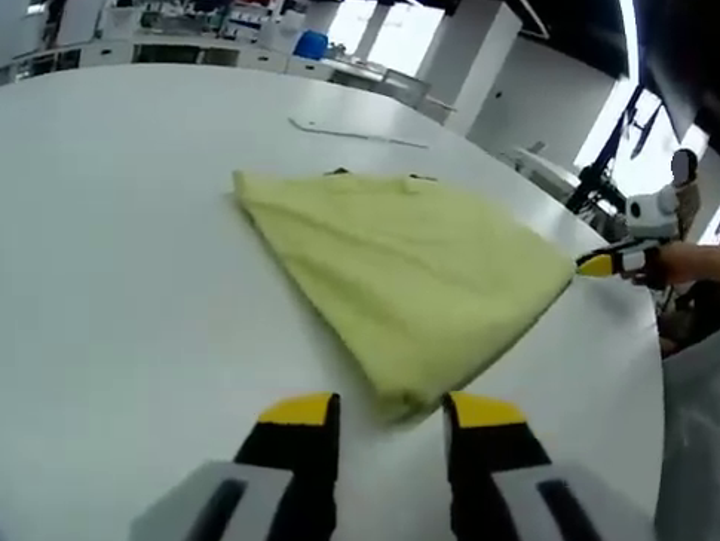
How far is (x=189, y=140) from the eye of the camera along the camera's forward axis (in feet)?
0.917

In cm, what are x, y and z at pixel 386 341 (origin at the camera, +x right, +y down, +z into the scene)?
(1.3, 3.6, 15.8)

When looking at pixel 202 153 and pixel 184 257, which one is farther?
pixel 202 153

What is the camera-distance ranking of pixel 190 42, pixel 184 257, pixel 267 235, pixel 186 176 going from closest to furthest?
pixel 184 257
pixel 267 235
pixel 186 176
pixel 190 42

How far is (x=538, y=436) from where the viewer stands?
141mm

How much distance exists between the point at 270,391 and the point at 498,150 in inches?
225.03

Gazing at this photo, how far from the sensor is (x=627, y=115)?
667 mm

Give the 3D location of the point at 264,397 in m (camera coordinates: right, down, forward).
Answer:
(-0.041, 0.053, 0.121)

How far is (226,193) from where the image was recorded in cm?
22.7

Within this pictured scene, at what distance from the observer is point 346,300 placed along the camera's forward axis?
0.171 m

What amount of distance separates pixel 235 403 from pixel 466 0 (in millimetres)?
5513

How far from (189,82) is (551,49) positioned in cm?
584.9

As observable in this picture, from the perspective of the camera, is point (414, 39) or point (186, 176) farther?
point (414, 39)

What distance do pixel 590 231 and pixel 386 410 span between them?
83.1 cm

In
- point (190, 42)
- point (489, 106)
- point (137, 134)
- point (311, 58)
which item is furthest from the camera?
point (489, 106)

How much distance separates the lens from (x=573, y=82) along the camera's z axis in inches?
139.80

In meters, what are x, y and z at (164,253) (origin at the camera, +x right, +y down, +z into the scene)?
(-0.116, -0.009, 0.158)

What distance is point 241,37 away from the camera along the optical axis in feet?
14.403

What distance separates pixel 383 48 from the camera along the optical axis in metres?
5.342

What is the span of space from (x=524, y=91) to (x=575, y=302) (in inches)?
221.06

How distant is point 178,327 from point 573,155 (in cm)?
547.8

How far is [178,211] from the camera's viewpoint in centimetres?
19.1

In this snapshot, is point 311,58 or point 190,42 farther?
point 311,58
